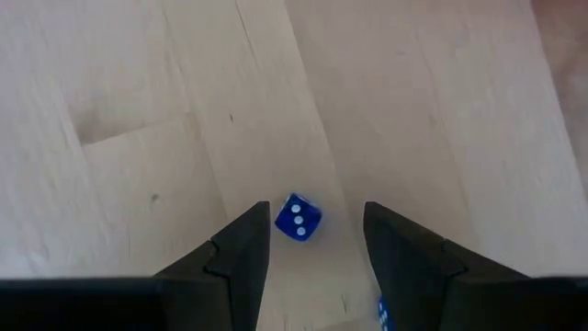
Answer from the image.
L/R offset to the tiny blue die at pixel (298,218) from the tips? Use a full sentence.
With respect to the gripper tips, the lateral displacement of the tiny blue die at pixel (298,218) is 0.3 in to the left.

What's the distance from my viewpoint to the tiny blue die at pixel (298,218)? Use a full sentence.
The distance from the camera to the tiny blue die at pixel (298,218) is 4.3 in.

